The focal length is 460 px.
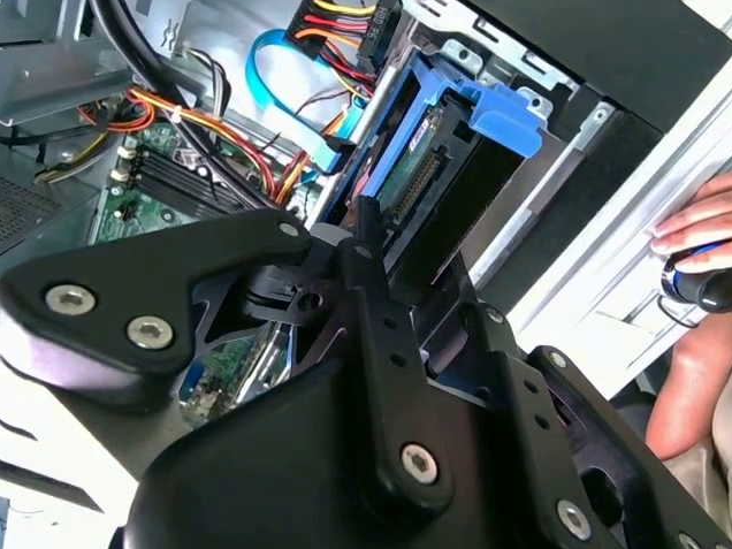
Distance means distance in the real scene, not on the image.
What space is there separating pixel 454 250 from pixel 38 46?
0.215 metres

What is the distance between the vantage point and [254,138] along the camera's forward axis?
35.4cm

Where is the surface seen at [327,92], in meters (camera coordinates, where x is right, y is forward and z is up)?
(-0.028, 0.334, 0.134)

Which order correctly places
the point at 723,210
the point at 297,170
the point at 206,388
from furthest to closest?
1. the point at 206,388
2. the point at 723,210
3. the point at 297,170

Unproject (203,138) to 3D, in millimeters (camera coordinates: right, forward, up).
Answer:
(-100, 277, 83)

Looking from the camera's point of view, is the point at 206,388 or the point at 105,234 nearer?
the point at 105,234

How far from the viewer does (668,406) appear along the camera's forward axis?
1.849 feet

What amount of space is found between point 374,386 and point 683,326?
447mm

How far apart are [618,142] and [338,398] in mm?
159

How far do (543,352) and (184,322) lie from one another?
0.089 metres

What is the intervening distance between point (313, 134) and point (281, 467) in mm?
127

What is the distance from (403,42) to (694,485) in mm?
612

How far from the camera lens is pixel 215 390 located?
1.491ft

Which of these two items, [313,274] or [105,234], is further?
[105,234]

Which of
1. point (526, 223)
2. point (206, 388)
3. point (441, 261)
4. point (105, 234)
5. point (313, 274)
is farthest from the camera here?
point (206, 388)

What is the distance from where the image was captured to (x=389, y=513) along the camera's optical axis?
0.061 m

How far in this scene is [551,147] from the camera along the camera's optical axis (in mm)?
200

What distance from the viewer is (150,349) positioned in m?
0.066

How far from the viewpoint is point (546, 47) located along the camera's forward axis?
161 mm

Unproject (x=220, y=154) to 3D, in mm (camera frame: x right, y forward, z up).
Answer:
(-92, 288, 76)

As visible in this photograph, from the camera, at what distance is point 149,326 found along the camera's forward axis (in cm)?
7.0

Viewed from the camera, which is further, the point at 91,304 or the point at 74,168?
the point at 74,168

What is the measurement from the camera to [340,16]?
0.166m
